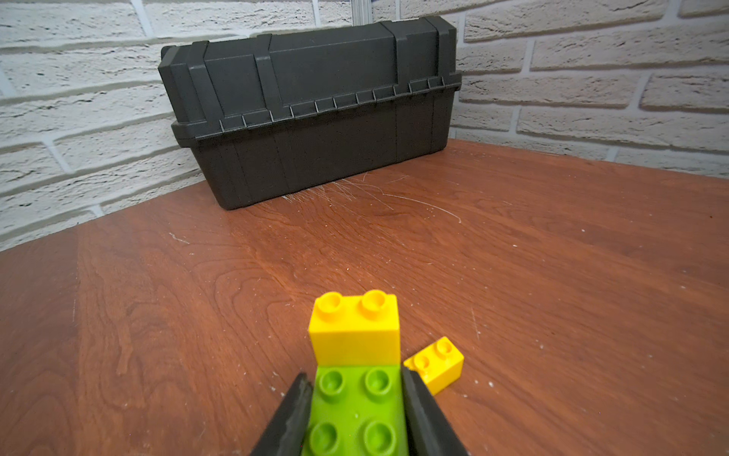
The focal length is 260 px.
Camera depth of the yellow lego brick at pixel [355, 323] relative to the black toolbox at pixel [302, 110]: closer.
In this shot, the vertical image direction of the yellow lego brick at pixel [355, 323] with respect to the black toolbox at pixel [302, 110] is down.
